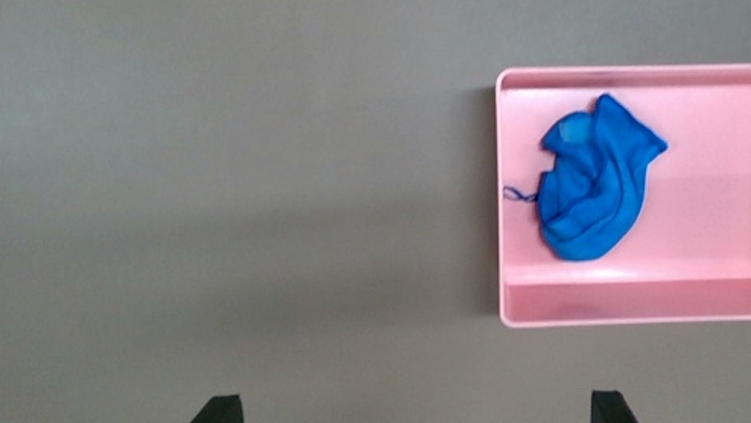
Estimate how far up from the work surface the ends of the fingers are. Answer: About 482 mm
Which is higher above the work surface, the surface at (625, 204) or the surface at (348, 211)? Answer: The surface at (625, 204)
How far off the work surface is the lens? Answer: About 636 mm
